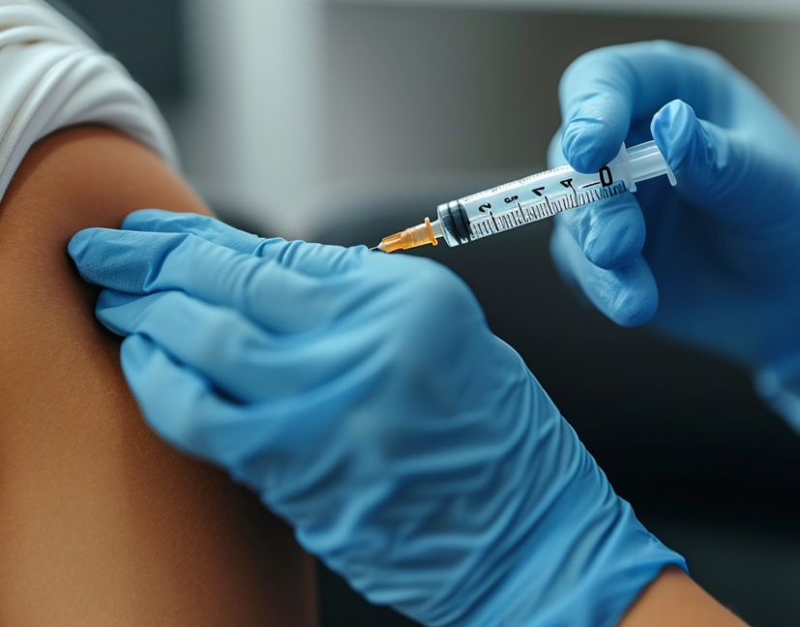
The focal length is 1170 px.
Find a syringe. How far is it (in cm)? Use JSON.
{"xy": [532, 199], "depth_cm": 36.8}
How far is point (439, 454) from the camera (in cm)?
30.1
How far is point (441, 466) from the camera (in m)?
0.299
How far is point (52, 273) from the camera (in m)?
0.333
